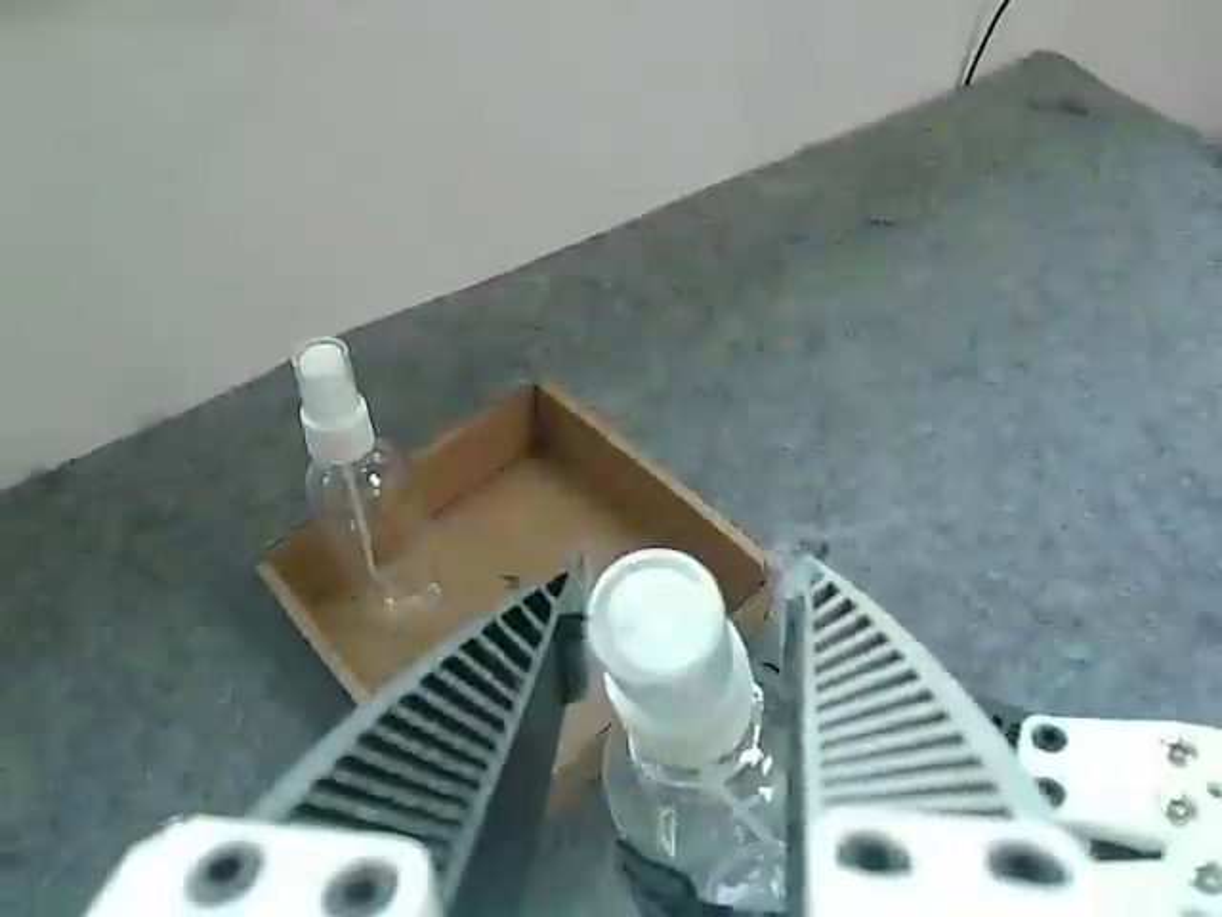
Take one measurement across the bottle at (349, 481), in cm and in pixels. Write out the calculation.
True size ≈ 3.6 cm
Edge pixels: (308, 493), (406, 467)
Apparent size = √((406 − 308)² + (493 − 467)²) = 101 px
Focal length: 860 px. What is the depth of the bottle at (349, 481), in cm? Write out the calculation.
Distance from the camera = focal length × true size / apparent size = 860 × 3.6 / 101 = 30.7 cm
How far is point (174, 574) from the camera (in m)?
0.406
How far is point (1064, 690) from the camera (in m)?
0.344
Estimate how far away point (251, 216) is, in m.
0.433
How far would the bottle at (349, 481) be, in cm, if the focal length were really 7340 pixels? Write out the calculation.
Distance from the camera = focal length × true size / apparent size = 7340 × 3.6 / 101 = 261.6 cm
